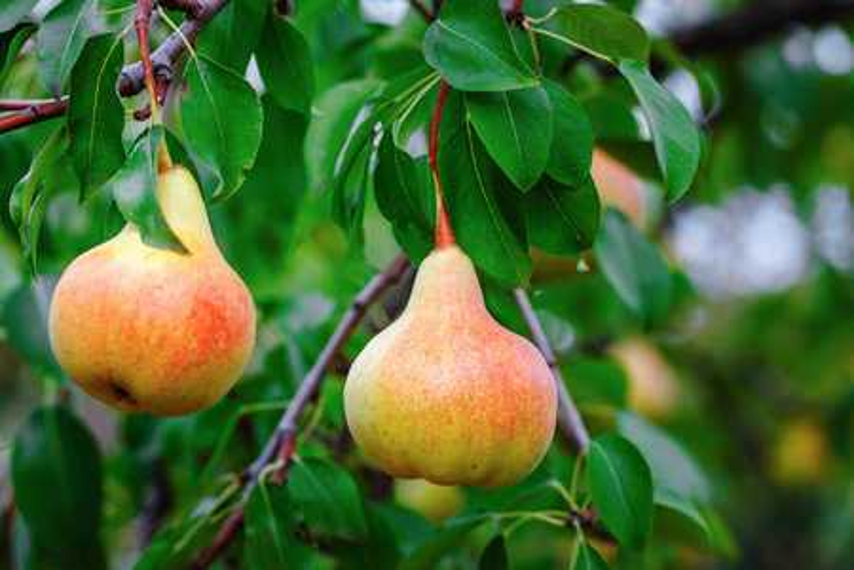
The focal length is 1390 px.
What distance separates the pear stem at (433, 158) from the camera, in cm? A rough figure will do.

Approx. 53cm.

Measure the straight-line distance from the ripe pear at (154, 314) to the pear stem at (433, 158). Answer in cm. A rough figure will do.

Approx. 14cm.

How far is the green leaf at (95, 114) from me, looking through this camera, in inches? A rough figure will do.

Approx. 19in.

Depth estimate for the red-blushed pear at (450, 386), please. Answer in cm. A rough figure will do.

Approx. 47cm.

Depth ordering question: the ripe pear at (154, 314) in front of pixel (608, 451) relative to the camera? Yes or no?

Yes.

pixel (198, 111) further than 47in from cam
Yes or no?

No.

